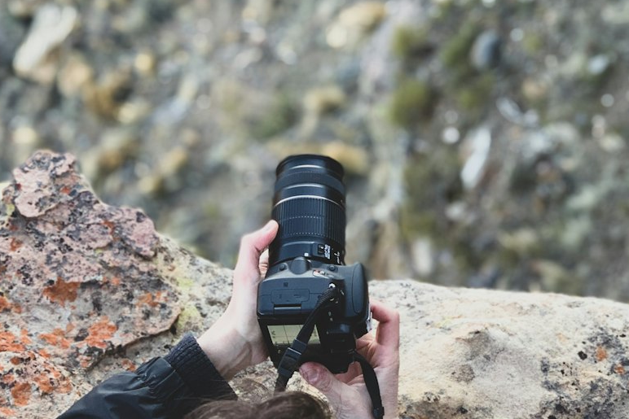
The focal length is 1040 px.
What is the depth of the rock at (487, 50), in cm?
637.5
